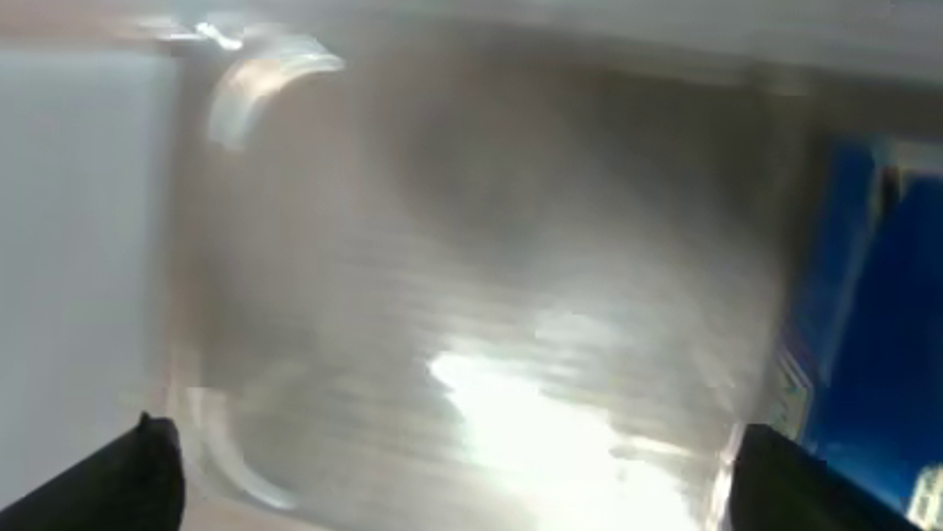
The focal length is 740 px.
How far forward until the jaws are level with the container near [5, 260]? Answer in a sentence.
In the pointing direction, the distance still to close between the jaws and the container near [5, 260] is 82mm.
Can you confirm the jaws are lined up with the container near [5, 260] to within 50mm? (Y/N)
N
